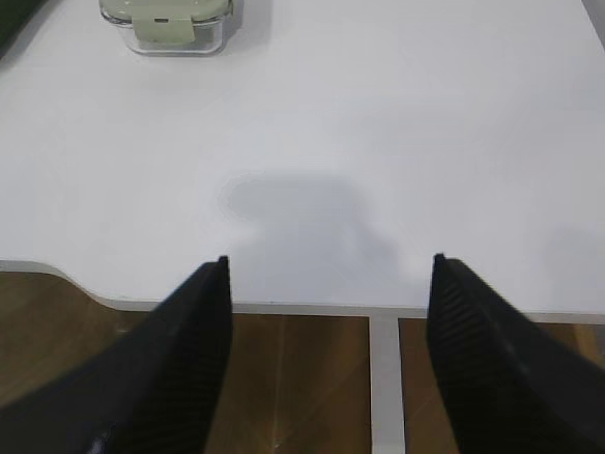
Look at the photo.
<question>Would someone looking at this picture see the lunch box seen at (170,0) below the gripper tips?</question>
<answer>No</answer>
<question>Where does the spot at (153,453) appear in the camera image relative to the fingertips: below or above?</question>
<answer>Below</answer>
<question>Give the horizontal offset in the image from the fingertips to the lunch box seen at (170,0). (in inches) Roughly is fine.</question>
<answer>Left by 5 inches</answer>
